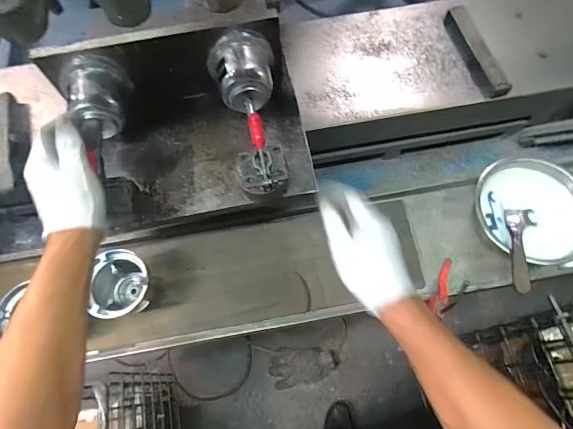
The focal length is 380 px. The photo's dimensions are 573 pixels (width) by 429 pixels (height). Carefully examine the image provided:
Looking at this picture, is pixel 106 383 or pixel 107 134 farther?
pixel 106 383

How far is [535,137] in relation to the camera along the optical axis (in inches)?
28.17

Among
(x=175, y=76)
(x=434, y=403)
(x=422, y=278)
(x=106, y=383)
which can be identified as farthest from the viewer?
(x=106, y=383)

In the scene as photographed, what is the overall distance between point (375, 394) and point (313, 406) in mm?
203

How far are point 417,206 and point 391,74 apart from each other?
9.22 inches

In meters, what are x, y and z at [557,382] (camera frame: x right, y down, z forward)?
(0.400, 0.248, 0.559)

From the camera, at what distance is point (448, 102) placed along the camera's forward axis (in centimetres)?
63.2

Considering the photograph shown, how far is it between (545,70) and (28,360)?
2.620 ft

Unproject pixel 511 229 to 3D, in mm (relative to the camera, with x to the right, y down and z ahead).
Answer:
(328, 22, 553)

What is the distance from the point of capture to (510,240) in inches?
21.72

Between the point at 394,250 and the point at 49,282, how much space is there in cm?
32.5

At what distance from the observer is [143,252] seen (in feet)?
1.97

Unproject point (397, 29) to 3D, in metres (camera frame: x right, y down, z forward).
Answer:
(0.203, -0.338, 0.692)

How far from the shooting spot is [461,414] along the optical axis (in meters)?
0.35

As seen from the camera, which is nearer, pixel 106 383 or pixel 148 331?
pixel 148 331

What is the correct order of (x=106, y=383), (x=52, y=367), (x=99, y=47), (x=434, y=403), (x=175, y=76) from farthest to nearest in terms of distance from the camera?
(x=106, y=383) → (x=175, y=76) → (x=99, y=47) → (x=434, y=403) → (x=52, y=367)

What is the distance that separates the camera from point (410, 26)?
693 millimetres

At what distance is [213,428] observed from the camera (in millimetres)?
1187

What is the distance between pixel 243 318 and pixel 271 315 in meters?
0.05

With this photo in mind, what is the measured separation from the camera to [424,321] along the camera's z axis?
0.37 m

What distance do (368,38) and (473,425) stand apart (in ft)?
2.02

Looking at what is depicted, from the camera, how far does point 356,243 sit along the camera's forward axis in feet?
1.29

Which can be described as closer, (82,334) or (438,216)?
(82,334)
